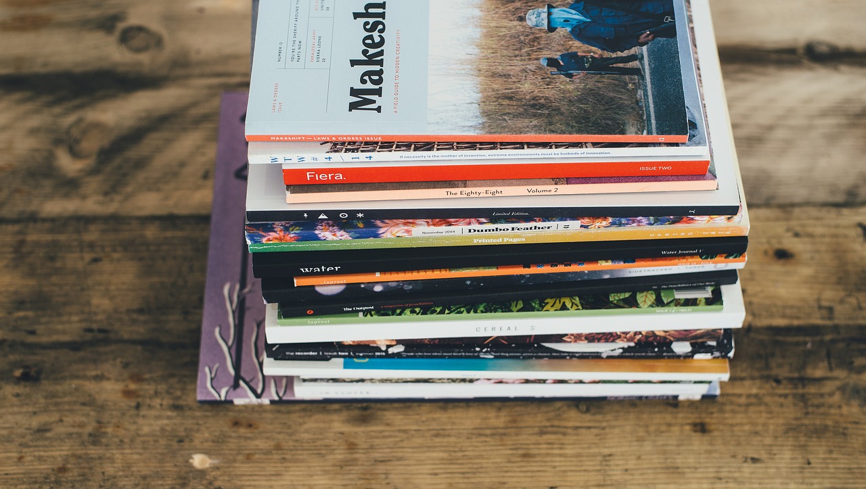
Q: how far apart the white book spine at pixel (x=511, y=328) and the book spine at pixel (x=500, y=236)
(in cm) No need to be exact. Number only.
A: 6
Q: how long is the thing, the floral patterned spine at pixel (x=412, y=224)
(in cm) No need to be exact. Number only.
A: 24
Q: What is the maximum extent of the book spine at pixel (x=500, y=236) (cm)? No need to be exact. Number only.
A: 25
Q: Longest side of the black book spine at pixel (x=484, y=257) — how long (cm)? No need to be exact. Number only.
A: 25
